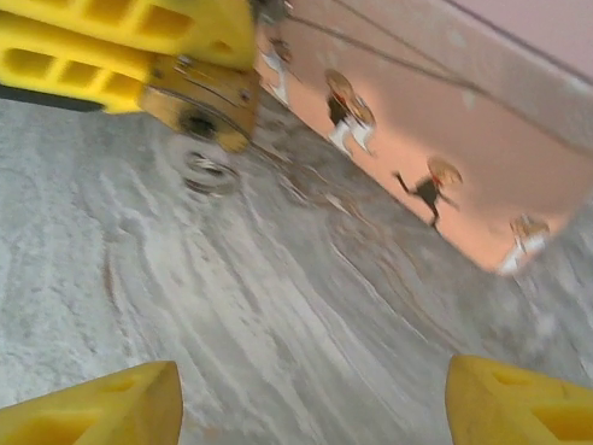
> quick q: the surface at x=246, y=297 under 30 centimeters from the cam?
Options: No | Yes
Yes
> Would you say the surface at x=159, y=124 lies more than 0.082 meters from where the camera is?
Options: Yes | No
Yes
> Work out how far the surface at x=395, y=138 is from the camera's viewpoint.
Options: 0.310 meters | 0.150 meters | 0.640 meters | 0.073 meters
0.150 meters
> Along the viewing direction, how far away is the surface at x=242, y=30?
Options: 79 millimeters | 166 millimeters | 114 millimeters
114 millimeters
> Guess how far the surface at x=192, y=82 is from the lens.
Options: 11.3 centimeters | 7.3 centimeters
11.3 centimeters
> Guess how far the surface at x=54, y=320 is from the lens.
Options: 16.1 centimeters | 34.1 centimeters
16.1 centimeters
